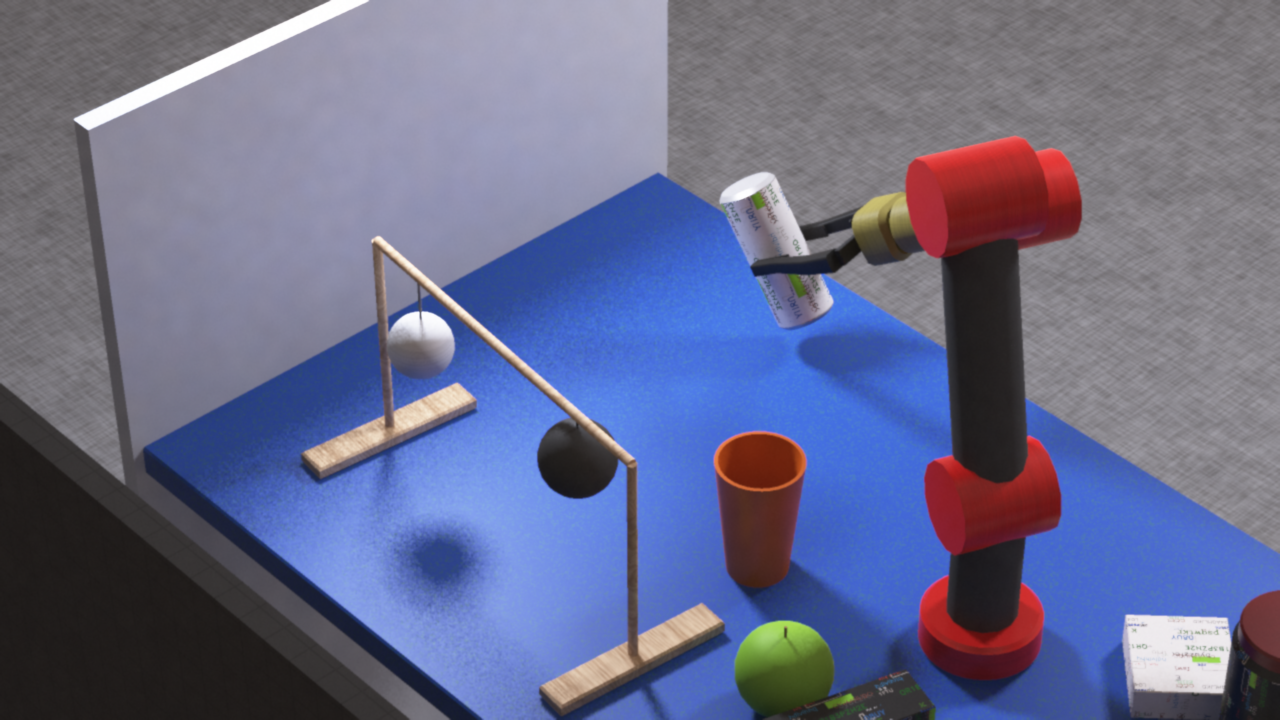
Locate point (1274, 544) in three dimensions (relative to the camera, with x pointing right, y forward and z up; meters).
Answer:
(0.752, 3.629, -0.219)

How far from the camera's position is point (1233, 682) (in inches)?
88.78

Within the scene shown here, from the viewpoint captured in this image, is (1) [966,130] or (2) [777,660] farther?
(1) [966,130]

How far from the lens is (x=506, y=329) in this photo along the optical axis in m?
2.753

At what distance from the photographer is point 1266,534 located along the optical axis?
3643 millimetres

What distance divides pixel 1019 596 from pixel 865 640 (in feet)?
0.428

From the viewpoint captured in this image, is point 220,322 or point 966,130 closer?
point 220,322

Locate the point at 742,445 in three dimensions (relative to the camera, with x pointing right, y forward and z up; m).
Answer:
(0.082, 2.463, -0.069)

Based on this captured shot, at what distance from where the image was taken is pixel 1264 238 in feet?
13.484

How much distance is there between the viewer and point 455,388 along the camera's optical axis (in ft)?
8.752

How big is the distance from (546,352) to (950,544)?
52.7 centimetres

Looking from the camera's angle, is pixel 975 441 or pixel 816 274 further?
pixel 816 274

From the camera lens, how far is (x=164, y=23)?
4542 mm

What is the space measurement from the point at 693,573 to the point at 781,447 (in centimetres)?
13.0

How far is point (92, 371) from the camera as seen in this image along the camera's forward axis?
3893 mm

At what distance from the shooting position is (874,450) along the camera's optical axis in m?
2.619

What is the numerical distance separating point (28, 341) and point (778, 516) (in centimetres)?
176.4
